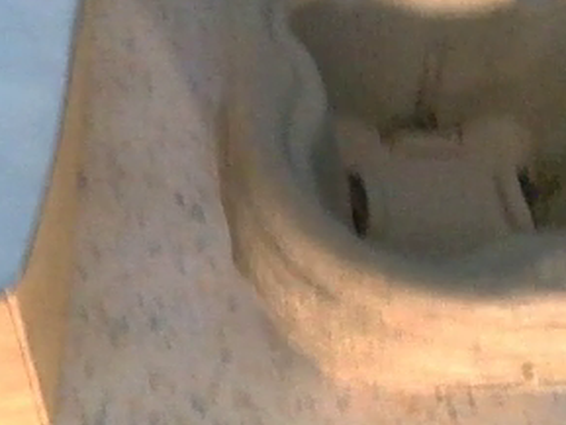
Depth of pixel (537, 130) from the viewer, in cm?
18.6cm
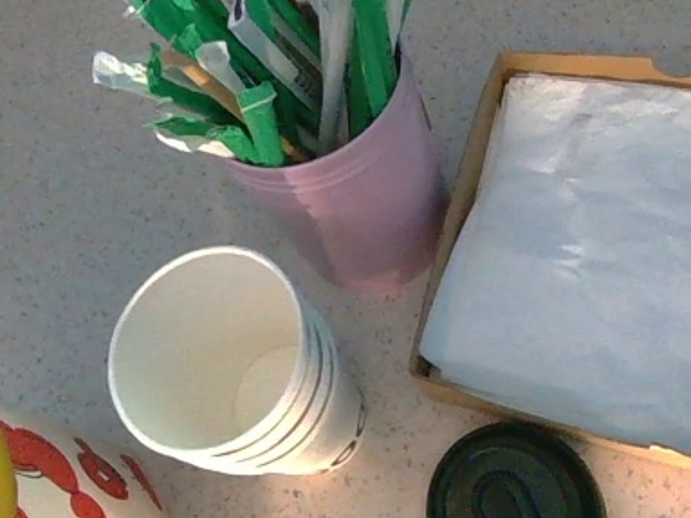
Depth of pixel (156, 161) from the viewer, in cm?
55.0cm
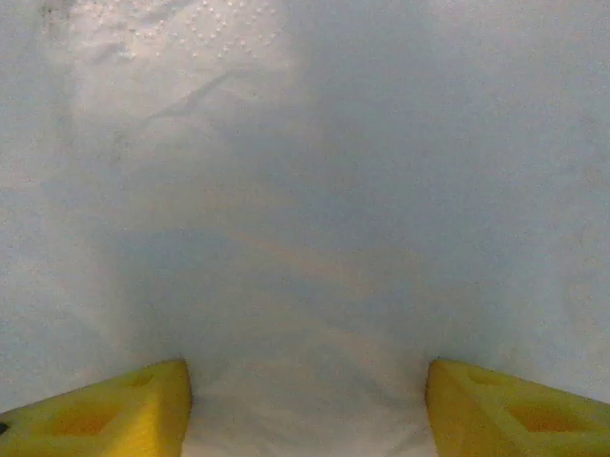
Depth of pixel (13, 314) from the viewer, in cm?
8.5cm
